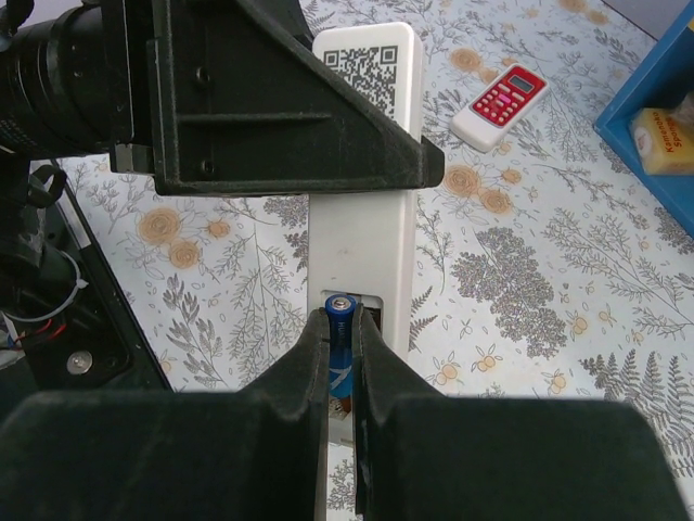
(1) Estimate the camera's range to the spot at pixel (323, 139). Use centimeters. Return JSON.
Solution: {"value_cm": 13.5}
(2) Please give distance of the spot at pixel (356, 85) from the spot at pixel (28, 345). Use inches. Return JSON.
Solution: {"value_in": 14.2}
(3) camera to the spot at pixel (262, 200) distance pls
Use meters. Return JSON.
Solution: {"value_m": 0.420}
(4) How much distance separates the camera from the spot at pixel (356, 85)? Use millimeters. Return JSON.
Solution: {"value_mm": 137}
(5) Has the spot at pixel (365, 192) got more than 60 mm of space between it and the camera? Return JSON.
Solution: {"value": true}
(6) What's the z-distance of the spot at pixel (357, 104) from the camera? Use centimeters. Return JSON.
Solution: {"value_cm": 13.0}
